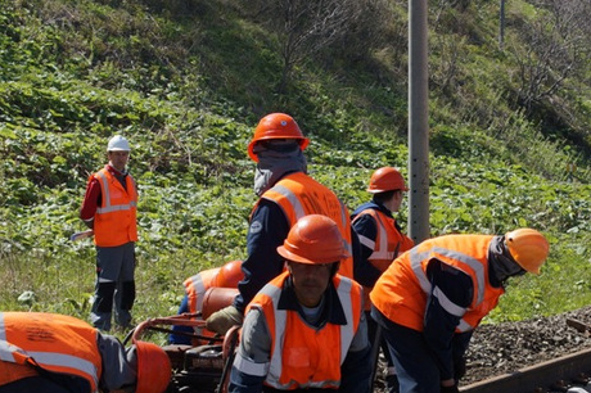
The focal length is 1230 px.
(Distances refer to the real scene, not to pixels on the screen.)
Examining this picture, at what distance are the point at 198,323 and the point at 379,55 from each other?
27.5m

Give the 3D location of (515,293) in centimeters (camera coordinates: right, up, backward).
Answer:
(255, -112, -1409)

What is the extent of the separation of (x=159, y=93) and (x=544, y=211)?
800 centimetres

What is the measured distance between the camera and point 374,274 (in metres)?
8.42

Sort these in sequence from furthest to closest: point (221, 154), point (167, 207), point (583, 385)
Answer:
point (221, 154) → point (167, 207) → point (583, 385)

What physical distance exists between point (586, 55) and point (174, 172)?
92.1 feet

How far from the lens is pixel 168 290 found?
1240 cm

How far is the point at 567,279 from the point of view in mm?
15714

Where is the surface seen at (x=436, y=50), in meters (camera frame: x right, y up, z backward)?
(4.12, 4.27, -36.13)

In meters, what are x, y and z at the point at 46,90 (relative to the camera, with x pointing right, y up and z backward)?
(-4.04, 1.71, -20.83)

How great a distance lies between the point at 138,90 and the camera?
24205mm

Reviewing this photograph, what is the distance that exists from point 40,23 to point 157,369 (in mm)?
20184

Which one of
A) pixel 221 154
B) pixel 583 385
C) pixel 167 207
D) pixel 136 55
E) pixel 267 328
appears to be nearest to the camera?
pixel 267 328

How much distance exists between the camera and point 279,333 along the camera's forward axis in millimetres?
4913

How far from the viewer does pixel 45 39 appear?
24216 millimetres

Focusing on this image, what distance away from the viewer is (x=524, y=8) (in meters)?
45.7

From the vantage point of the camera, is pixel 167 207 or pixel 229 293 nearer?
pixel 229 293

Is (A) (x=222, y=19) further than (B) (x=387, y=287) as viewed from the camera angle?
Yes

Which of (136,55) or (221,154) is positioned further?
(136,55)

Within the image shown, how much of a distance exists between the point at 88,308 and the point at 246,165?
9.51 meters

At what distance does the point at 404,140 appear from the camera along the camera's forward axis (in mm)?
28023

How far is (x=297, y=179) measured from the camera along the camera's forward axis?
6.12 meters

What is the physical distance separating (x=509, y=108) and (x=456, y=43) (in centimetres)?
383
